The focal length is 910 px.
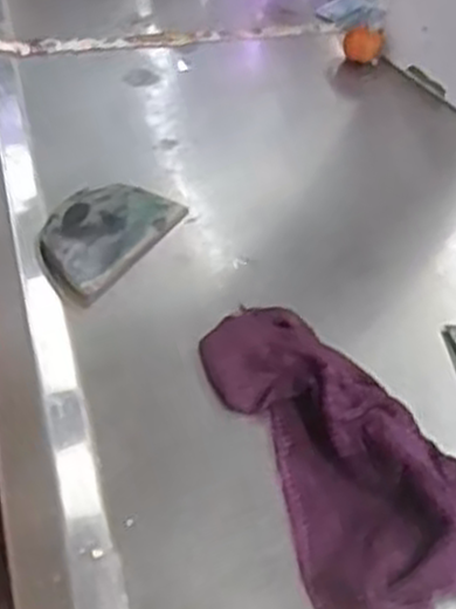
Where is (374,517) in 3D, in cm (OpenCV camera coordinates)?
(6.7, 9.6, 41.5)

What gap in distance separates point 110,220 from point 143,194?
0.102 ft

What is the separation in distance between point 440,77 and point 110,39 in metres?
0.242

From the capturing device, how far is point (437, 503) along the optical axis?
39.7 cm

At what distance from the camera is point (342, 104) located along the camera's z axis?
0.657 metres

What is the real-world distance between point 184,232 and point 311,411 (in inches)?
5.92

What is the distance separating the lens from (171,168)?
1.913 feet

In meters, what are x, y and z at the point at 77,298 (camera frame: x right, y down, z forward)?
(-0.081, -0.004, 0.507)

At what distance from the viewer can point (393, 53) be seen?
671 mm

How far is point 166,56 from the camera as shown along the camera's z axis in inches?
26.27

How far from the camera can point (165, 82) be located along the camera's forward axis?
2.131ft

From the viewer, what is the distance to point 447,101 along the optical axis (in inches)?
25.57

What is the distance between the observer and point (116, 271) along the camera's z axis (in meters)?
0.515

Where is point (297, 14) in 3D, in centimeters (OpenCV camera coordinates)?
(5.5, -22.9, 71.3)

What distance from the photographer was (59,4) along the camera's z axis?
2.580 ft
